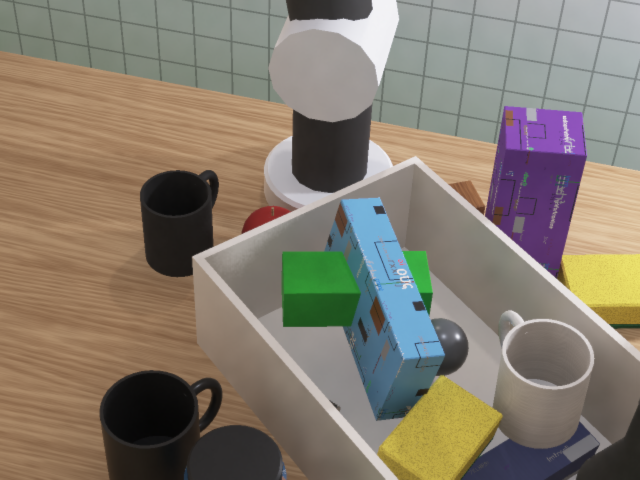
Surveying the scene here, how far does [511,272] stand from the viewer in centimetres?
112.3

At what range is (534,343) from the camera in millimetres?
1048

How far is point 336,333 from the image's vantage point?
1.181m

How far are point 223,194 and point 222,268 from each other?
9.08 inches

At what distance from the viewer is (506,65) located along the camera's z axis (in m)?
1.544

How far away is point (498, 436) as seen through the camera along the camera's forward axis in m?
1.097

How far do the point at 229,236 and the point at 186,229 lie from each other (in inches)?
3.83

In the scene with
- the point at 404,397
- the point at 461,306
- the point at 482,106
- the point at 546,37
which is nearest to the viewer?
the point at 404,397

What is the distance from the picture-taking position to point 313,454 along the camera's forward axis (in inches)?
40.40

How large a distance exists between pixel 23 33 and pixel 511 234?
2.845 ft

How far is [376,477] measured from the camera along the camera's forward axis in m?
0.933

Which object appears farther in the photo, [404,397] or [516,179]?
[516,179]

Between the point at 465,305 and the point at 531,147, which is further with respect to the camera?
the point at 465,305

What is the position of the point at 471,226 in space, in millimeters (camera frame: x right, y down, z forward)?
(146, -13, 1149)

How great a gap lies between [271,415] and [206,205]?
234 mm

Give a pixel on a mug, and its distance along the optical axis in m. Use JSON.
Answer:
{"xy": [182, 231], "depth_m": 1.189}

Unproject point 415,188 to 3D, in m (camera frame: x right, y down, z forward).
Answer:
(0.097, -0.052, 1.207)

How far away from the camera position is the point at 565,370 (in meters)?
1.058
